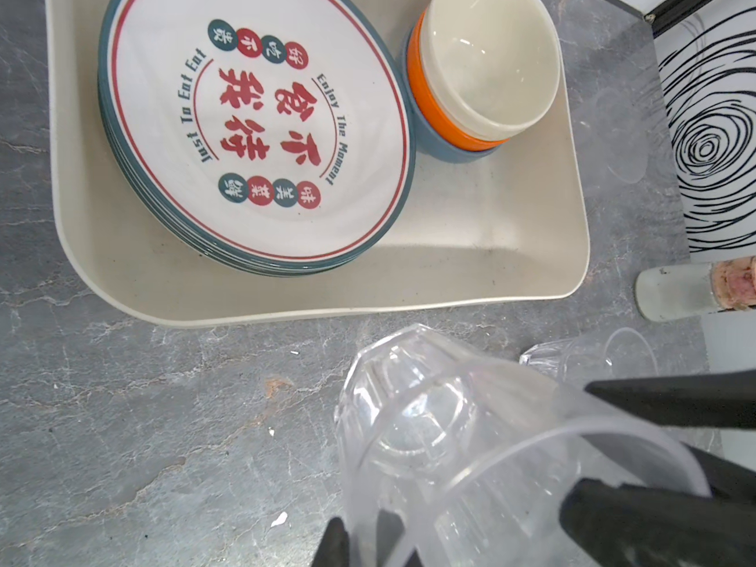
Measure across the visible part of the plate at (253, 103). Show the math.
Actual size: about 19.8 cm
Edge pixels: (101, 116), (407, 116)
Size in pixels = 407 - 101 = 306 px
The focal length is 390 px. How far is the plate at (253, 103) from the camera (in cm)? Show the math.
Depth = focal length * actual size / size in pixels = 390 * 19.8 / 306 = 25.2 cm
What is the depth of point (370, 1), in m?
0.323
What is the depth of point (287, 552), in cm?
26.2
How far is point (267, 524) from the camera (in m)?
0.259
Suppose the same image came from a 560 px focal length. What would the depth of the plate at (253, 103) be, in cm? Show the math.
Depth = focal length * actual size / size in pixels = 560 * 19.8 / 306 = 36.2 cm
